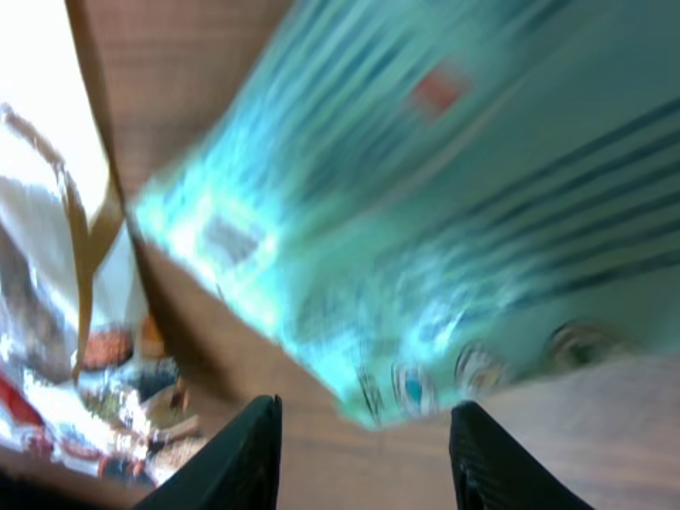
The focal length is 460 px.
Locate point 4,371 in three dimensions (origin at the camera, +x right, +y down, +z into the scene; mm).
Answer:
(-92, 32, 133)

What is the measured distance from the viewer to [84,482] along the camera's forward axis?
0.320 metres

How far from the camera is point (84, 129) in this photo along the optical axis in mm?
107

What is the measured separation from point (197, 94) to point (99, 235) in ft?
0.174

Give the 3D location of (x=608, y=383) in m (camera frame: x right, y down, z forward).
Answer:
(0.064, 0.031, 0.105)

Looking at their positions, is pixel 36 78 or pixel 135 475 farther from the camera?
pixel 135 475

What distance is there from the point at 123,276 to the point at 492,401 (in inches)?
4.31

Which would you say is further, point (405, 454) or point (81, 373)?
point (405, 454)

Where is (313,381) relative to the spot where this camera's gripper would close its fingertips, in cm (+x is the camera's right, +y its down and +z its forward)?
(-1.4, 0.6, 5.4)

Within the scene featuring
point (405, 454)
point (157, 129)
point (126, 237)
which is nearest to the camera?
point (157, 129)

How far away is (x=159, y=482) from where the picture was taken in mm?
164

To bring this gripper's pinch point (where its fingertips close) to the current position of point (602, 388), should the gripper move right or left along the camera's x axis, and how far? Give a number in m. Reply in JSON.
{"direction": "right", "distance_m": 0.058}

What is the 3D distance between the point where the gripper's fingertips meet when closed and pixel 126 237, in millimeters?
85

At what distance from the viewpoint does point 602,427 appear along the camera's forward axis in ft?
0.376

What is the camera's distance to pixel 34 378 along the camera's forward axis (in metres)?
0.132

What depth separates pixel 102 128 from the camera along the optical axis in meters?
0.112

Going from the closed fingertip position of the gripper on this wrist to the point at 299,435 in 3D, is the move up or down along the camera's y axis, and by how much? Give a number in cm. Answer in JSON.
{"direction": "down", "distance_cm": 3.3}

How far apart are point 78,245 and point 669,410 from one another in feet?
0.499

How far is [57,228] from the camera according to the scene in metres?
0.118

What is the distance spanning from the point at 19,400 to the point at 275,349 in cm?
7.6

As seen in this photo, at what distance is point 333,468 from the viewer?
0.594 feet

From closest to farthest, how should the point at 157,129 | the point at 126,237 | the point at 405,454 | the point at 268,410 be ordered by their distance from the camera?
the point at 268,410 → the point at 157,129 → the point at 126,237 → the point at 405,454

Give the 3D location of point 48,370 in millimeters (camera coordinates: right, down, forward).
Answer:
(-80, 32, 131)

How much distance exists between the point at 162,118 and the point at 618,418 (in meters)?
0.131

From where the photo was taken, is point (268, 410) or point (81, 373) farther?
point (81, 373)

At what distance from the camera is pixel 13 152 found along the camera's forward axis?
10.4 centimetres

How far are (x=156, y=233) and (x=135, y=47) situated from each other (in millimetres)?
50
